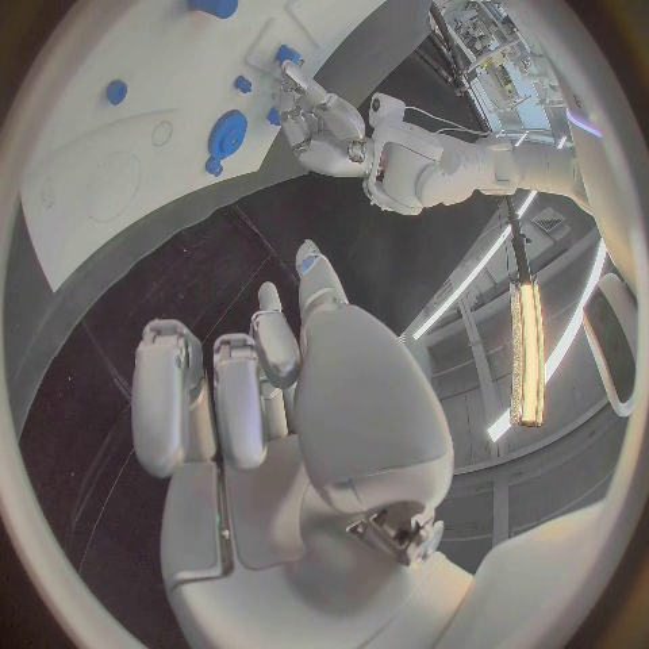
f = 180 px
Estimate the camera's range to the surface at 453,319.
about 2.49 meters
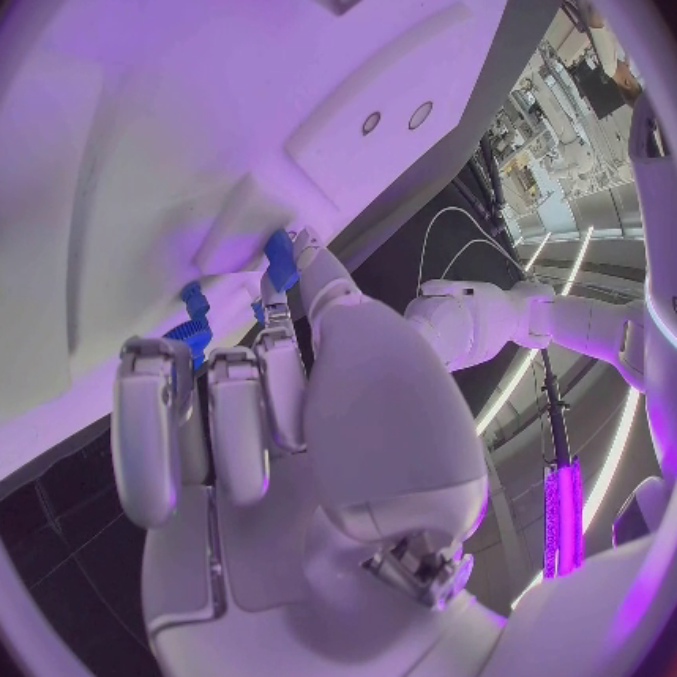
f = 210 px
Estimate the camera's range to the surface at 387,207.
about 0.29 meters
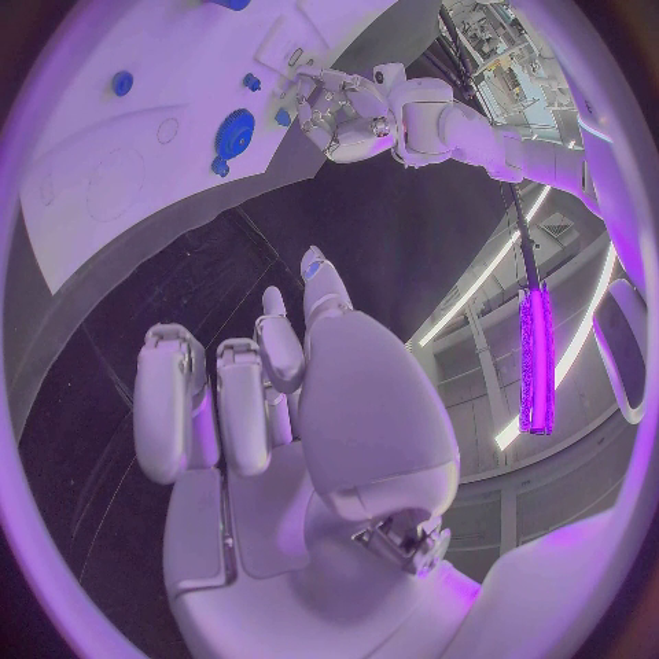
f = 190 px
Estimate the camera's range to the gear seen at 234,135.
about 0.17 meters
